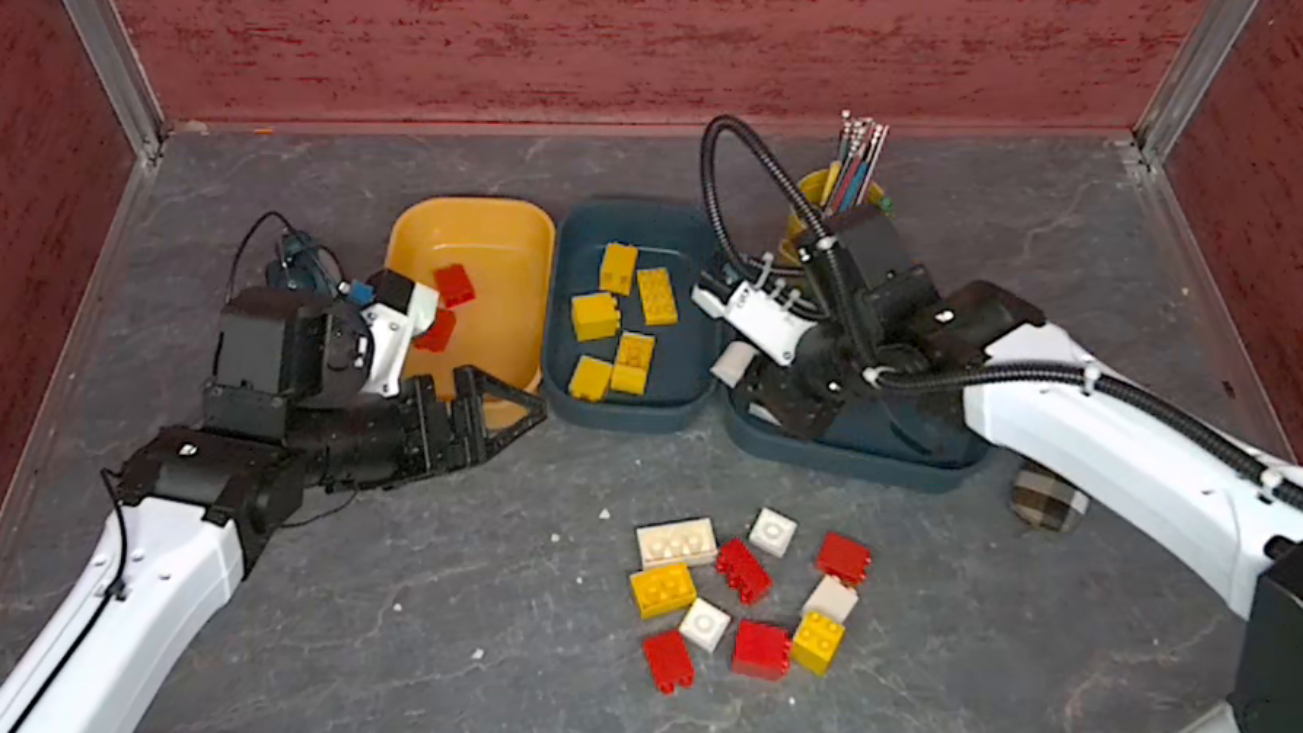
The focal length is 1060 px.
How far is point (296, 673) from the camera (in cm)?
85.0
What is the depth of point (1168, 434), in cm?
51.9
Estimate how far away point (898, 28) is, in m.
1.169
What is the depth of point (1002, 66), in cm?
121.3
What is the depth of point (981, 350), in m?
0.598
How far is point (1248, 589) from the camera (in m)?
0.479
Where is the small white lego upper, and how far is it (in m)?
(770, 529), 0.925 m
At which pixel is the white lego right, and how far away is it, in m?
(832, 596), 0.882 m
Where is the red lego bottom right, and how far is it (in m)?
(762, 655), 0.849 m
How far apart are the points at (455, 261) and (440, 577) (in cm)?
34.3
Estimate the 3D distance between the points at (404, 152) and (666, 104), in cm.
31.5
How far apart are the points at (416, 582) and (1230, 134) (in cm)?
98.0
